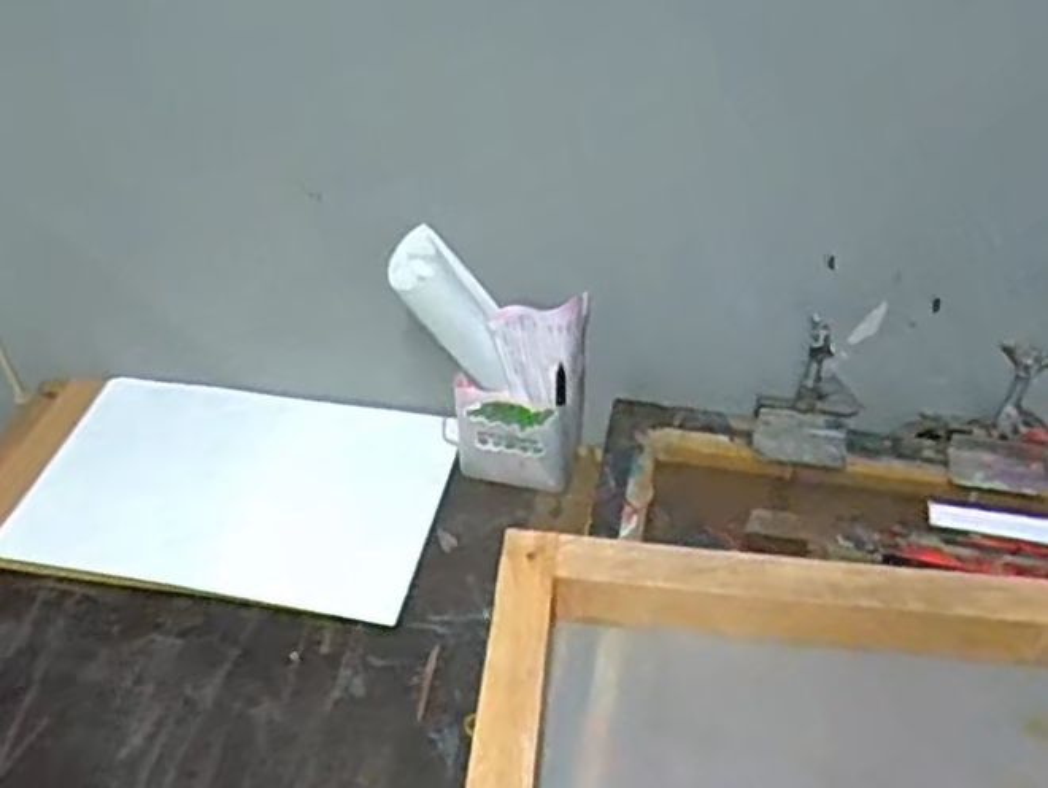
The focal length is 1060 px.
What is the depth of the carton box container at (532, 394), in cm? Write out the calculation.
Edge pixels: (524, 305), (515, 486)
True span ≈ 14.5 cm
Span in the image = √((524 − 515)² + (486 − 305)²) = 181 px
Distance = focal length × true span / span in the image = 1060 × 14.5 / 181 = 84.9 cm
